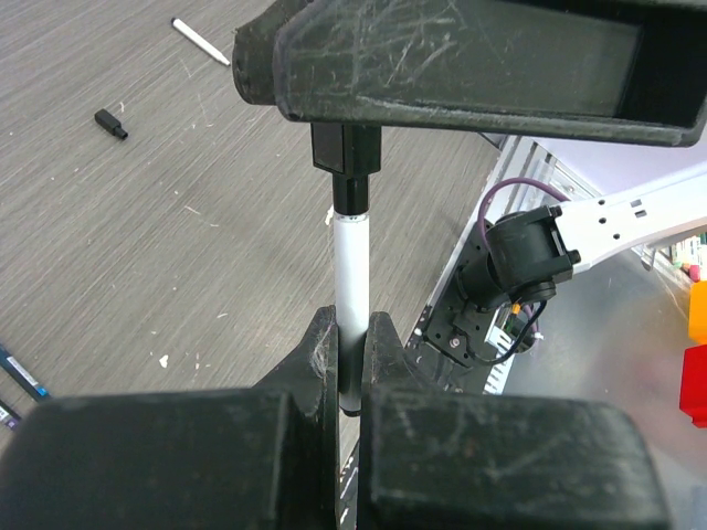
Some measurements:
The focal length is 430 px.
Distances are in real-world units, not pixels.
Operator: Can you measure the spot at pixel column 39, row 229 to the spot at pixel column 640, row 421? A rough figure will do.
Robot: approximately 28 in
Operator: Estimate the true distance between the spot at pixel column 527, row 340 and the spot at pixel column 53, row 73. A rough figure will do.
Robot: approximately 24 in
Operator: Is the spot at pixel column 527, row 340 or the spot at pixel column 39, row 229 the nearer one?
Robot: the spot at pixel column 39, row 229
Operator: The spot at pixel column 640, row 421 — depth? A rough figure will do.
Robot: approximately 22 in
